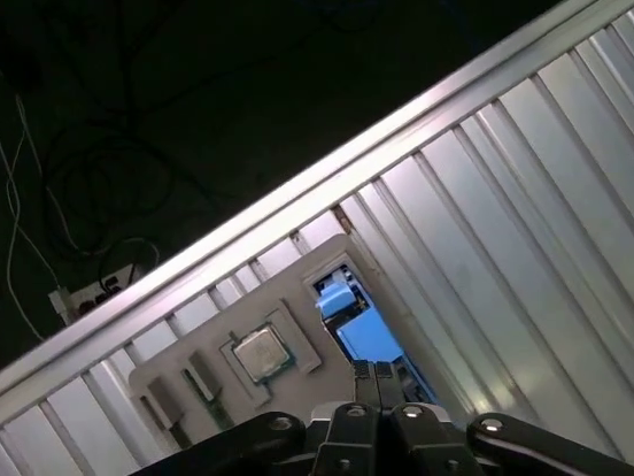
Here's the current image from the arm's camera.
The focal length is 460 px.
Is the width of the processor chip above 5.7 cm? No.
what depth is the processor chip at Roughly 34.3 cm.
